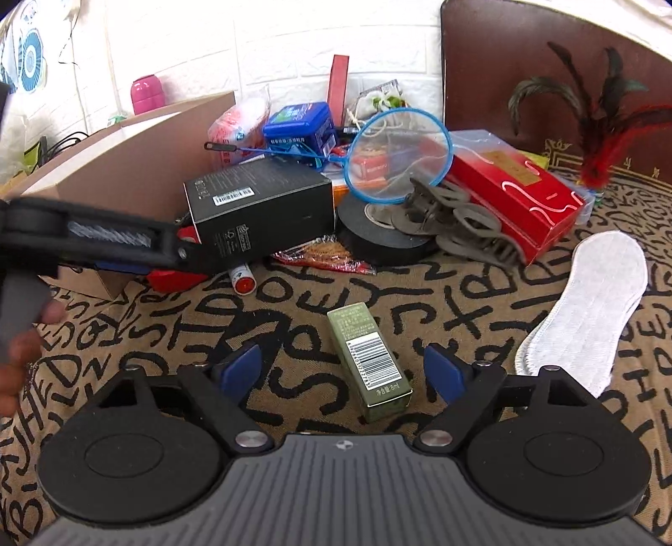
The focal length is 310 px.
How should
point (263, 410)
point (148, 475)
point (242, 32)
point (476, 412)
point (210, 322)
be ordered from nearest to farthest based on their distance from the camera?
1. point (148, 475)
2. point (476, 412)
3. point (263, 410)
4. point (210, 322)
5. point (242, 32)

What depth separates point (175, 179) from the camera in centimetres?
29.0

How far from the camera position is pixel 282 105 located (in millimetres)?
451

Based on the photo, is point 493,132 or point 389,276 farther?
point 493,132

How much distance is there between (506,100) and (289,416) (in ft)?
1.49

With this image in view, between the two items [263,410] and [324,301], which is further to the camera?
[324,301]

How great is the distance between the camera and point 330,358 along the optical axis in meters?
0.17

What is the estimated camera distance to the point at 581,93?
22.9cm

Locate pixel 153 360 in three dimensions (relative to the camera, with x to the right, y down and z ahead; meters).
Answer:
(-0.126, 0.058, 0.173)

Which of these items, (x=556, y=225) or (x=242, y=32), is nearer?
(x=556, y=225)

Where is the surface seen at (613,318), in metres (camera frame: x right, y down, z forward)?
(0.188, 0.032, 0.159)

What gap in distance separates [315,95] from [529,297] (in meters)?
0.41

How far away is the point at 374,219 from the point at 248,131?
7.08 inches

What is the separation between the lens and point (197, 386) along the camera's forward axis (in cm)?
7.6

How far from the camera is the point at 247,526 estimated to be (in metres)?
0.03

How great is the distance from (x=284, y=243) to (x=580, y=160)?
45.3 cm

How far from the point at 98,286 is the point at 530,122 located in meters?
0.56

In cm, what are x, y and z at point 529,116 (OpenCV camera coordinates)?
(26.5, -22.3, 35.4)

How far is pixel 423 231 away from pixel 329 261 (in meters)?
0.07

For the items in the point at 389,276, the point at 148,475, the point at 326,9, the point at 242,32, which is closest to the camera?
the point at 148,475

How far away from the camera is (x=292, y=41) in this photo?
0.38 metres

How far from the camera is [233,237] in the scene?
7.88 inches

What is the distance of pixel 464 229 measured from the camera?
0.20m
